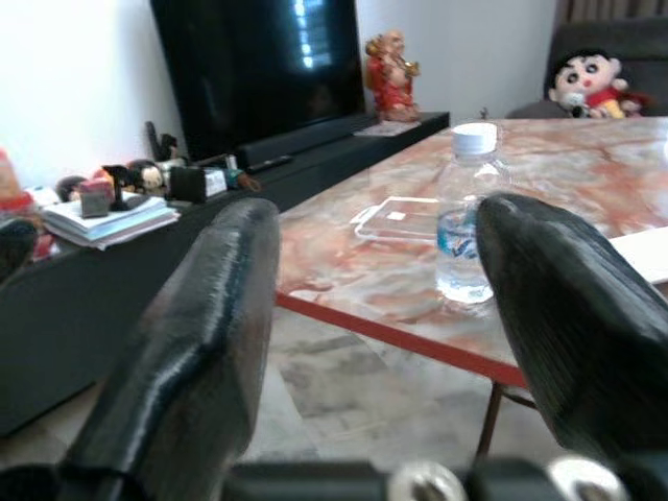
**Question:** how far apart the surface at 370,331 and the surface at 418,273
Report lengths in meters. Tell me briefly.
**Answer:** The surface at 370,331 and the surface at 418,273 are 0.094 meters apart.

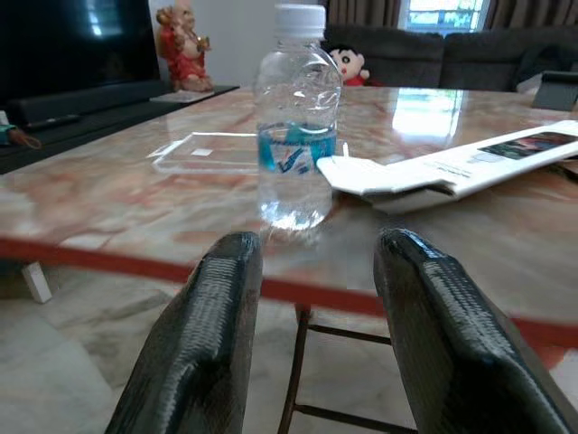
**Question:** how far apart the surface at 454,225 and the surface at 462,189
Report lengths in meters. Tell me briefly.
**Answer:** The surface at 454,225 and the surface at 462,189 are 0.039 meters apart.

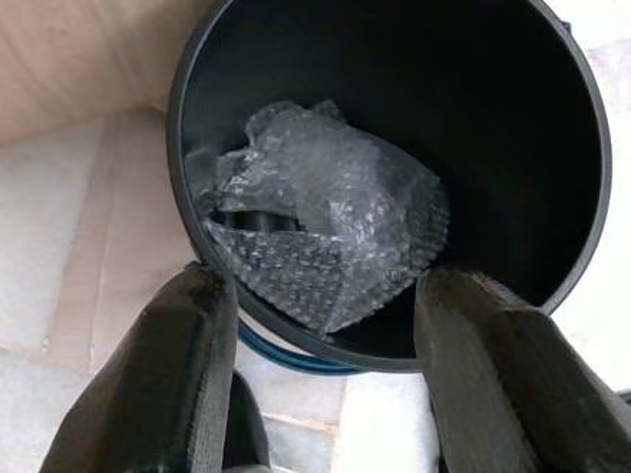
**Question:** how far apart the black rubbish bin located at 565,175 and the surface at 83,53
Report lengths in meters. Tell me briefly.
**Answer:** The black rubbish bin located at 565,175 and the surface at 83,53 are 0.354 meters apart.

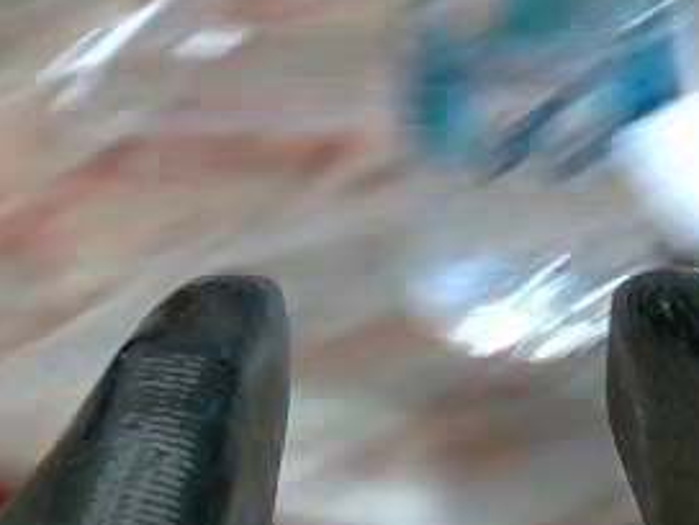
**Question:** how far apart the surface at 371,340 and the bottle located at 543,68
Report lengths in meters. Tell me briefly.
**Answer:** The surface at 371,340 and the bottle located at 543,68 are 0.087 meters apart.

